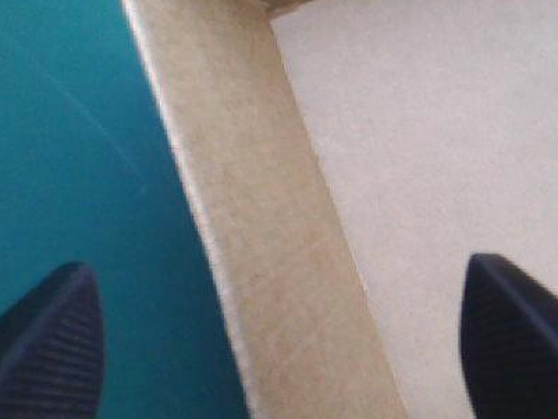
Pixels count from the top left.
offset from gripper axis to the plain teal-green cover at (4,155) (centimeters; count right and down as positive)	-11.4, 4.2
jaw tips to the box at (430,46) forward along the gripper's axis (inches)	6.3
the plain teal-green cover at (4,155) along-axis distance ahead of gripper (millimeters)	168
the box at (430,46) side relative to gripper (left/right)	right
